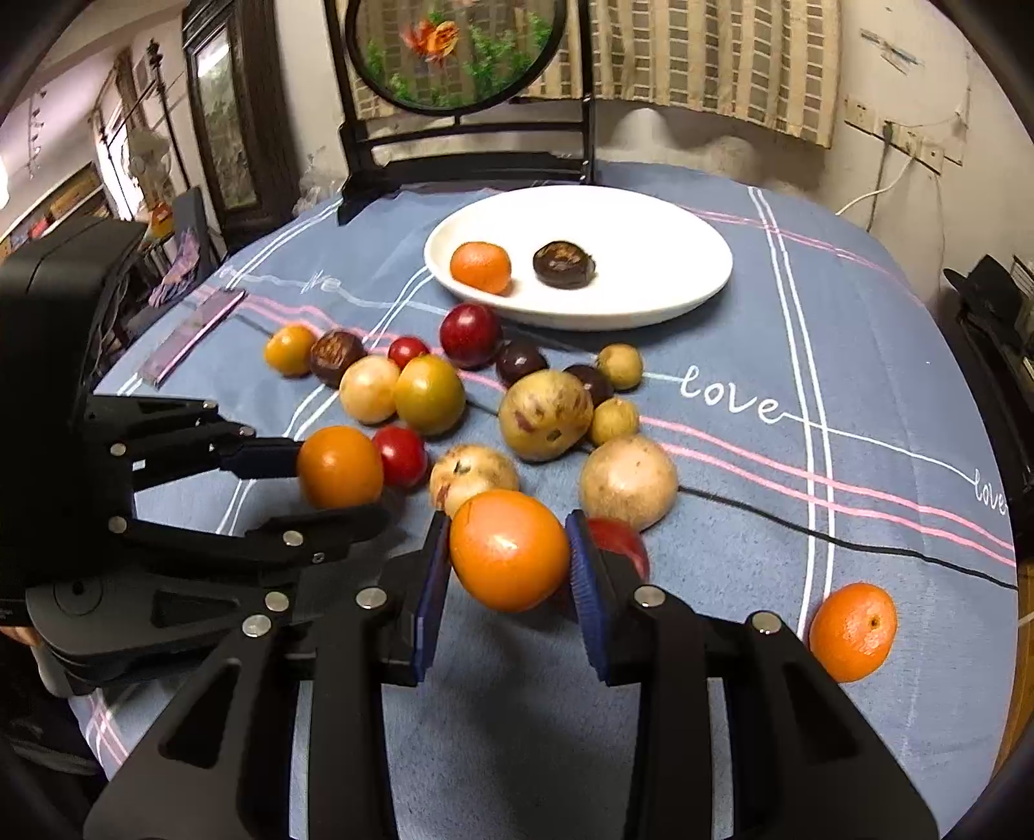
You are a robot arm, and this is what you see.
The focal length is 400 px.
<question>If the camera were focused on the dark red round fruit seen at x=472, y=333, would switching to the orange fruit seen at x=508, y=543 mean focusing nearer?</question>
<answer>Yes</answer>
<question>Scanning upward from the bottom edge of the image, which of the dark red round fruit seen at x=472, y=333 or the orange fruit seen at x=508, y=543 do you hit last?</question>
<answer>The dark red round fruit</answer>
